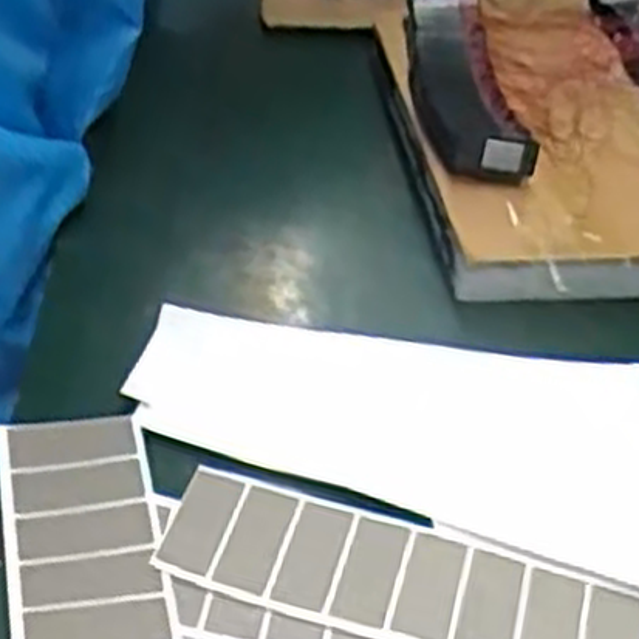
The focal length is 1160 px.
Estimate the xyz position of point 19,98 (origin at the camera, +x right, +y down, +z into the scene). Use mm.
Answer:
(-141, -104, 539)

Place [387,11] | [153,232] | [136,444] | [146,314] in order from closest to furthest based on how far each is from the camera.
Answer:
[136,444]
[146,314]
[153,232]
[387,11]

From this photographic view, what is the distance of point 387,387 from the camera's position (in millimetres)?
539

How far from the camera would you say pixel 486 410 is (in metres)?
0.540

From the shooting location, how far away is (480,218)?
0.563 meters

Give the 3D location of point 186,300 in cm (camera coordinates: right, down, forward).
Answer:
(-6.1, -0.8, 53.2)

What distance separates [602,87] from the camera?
65.3 centimetres

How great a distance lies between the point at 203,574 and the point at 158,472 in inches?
2.15

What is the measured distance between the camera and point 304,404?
54.7 cm

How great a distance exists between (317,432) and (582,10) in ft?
1.056

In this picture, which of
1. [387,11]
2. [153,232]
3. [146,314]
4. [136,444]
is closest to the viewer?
[136,444]

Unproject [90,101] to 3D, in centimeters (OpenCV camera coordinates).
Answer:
(-12.5, -11.9, 62.9)

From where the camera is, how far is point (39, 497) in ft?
1.420

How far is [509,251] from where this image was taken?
54.2 cm

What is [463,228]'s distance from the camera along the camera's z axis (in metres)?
0.563

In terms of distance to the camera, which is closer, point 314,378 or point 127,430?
point 127,430

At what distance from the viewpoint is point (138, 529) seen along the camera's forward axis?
1.395ft

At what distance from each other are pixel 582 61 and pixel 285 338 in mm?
254

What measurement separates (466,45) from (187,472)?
12.40 inches

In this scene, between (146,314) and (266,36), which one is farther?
(266,36)

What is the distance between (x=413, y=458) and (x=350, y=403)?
4.2 centimetres

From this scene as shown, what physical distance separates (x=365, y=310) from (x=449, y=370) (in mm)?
47

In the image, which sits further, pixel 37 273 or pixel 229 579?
pixel 37 273
